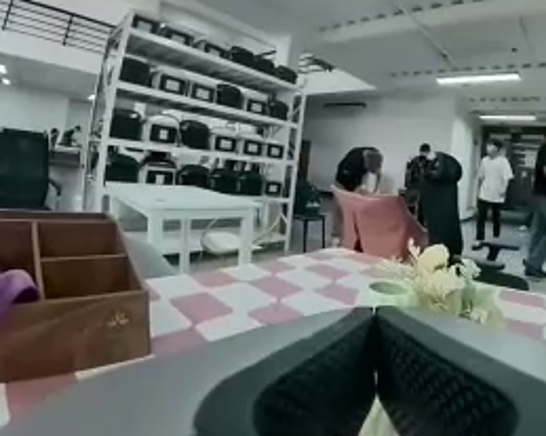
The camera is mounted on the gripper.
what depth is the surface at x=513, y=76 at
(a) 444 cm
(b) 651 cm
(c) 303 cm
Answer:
(c)
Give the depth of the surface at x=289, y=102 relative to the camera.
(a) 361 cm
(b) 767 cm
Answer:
(a)
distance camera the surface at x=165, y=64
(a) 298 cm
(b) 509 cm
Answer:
(a)
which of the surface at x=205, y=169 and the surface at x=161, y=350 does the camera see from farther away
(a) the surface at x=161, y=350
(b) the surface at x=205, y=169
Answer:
(b)
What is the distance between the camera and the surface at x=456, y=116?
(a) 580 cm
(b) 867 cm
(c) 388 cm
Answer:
(c)
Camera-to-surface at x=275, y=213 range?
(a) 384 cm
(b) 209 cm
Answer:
(a)
